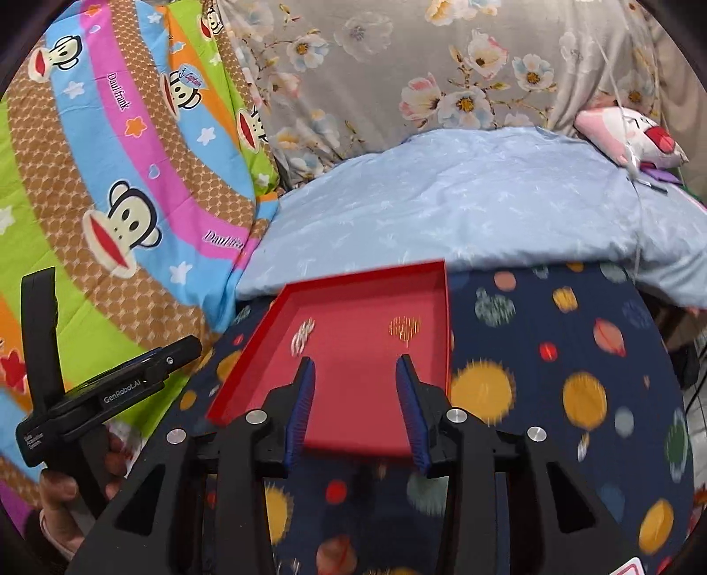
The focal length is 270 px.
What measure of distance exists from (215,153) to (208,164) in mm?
48

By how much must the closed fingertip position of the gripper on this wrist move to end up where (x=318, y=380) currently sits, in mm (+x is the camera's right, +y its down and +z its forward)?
(-44, 59, 179)

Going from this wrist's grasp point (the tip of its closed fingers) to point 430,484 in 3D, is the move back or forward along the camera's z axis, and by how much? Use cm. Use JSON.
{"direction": "forward", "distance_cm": 4.8}

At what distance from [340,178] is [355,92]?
0.370 m

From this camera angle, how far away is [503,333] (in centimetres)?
26.9

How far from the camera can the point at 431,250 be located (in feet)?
1.256

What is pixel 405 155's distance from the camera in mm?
905

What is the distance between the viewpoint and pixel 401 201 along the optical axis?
0.577 meters

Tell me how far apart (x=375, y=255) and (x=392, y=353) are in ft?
0.578

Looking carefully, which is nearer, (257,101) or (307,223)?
(307,223)

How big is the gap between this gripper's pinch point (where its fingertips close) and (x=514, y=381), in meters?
0.182

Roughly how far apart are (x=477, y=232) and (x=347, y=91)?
0.852 meters

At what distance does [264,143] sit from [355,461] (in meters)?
1.054

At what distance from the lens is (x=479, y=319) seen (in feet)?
0.977

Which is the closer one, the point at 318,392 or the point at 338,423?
the point at 338,423

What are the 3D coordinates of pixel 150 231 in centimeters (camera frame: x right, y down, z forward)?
(-45.3, -14.5, 47.0)

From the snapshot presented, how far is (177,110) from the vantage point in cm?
57.6

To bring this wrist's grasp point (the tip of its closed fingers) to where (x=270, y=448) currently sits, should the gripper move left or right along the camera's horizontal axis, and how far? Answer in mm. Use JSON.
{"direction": "left", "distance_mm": 26}

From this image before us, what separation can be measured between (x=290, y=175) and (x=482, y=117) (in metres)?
0.860

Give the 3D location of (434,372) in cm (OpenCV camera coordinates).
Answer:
(8.0, 7.6, 26.4)

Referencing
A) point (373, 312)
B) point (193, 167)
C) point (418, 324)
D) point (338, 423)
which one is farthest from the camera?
point (193, 167)

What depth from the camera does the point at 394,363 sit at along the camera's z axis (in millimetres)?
293

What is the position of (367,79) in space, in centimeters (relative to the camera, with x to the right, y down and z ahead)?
(4.5, -81.3, 78.2)

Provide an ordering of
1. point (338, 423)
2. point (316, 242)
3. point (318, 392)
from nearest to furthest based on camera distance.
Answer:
1. point (338, 423)
2. point (318, 392)
3. point (316, 242)

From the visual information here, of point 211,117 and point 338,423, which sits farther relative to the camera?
point 211,117

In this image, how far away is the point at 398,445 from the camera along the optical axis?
8.45 inches

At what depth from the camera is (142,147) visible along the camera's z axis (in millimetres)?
449
